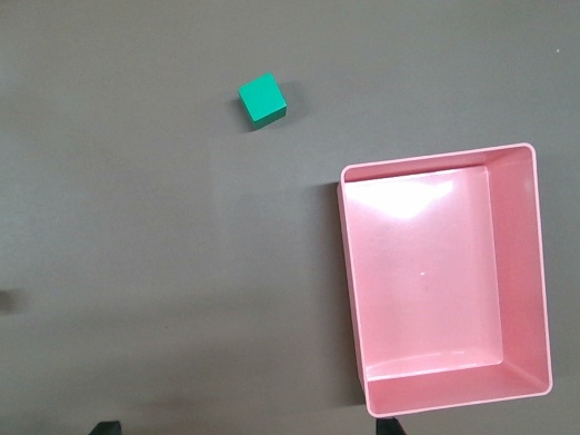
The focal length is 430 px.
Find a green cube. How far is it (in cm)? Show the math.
Position in the image: (261, 97)
Edges: (246, 108), (280, 92)
Apparent size = √((280 − 246)² + (108 − 92)²) = 38 px
True size ≈ 5.0 cm
Distance = focal length × true size / apparent size = 430 × 5.0 / 38 = 56.6 cm
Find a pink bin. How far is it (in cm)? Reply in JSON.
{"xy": [442, 234], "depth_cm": 63.2}
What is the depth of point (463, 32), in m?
0.608
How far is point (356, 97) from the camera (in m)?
0.616
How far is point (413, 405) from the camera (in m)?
0.562
